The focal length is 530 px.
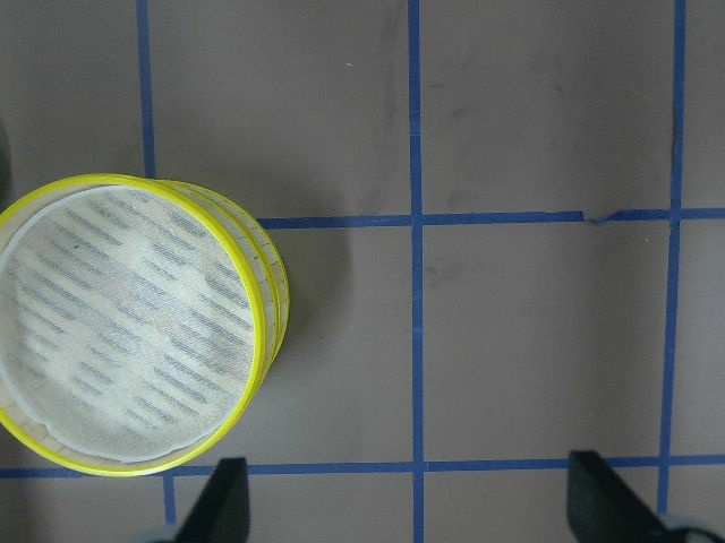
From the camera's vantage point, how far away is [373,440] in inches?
19.85

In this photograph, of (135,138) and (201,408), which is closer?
(201,408)

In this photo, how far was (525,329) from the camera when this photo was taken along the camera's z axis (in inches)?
19.27

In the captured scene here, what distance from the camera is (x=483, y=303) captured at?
487mm

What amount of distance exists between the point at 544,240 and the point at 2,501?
585mm

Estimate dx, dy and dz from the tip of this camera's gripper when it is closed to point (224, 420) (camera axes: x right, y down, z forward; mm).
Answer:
(-119, 57, 245)

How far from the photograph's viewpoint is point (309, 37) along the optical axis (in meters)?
0.46

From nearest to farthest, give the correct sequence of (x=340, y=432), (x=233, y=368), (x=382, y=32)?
1. (x=233, y=368)
2. (x=382, y=32)
3. (x=340, y=432)

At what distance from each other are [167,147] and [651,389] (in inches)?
19.74

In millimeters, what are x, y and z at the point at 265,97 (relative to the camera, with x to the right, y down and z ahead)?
(-88, -155, 469)

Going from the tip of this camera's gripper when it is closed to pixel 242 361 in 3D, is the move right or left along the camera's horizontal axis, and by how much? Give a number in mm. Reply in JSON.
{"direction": "left", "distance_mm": 106}

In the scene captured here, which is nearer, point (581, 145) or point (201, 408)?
point (201, 408)

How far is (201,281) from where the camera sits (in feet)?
1.32

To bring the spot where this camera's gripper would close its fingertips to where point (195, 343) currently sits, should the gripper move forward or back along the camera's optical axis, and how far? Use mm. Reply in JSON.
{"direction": "forward", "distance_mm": 248}

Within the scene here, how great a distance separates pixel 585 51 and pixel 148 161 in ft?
1.31

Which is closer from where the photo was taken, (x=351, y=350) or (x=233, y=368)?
(x=233, y=368)

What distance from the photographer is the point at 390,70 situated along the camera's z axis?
465mm

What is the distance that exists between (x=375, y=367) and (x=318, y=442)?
0.09m

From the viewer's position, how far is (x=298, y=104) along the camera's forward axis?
1.539 ft

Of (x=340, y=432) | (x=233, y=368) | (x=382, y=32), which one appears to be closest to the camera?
(x=233, y=368)

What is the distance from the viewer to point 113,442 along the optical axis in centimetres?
40.8

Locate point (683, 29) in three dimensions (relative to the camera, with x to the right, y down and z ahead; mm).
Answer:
(278, -212, 457)

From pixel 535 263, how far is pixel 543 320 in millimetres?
55

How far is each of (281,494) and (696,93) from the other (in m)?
0.53

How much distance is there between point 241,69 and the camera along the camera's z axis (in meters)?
0.47

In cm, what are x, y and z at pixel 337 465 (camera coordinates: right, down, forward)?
(-2.7, 18.7, 50.8)

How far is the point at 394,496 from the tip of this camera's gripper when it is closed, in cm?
38.6
